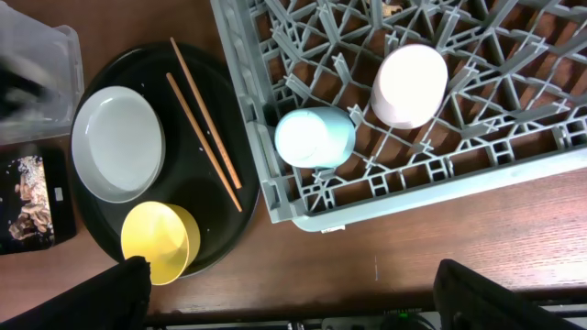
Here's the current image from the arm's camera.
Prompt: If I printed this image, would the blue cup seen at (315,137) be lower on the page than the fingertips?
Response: no

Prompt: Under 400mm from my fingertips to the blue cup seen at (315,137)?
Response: yes

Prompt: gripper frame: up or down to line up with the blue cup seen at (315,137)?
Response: down

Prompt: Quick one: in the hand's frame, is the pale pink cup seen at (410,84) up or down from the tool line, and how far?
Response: up by 27mm

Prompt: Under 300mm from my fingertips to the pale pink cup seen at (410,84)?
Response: yes

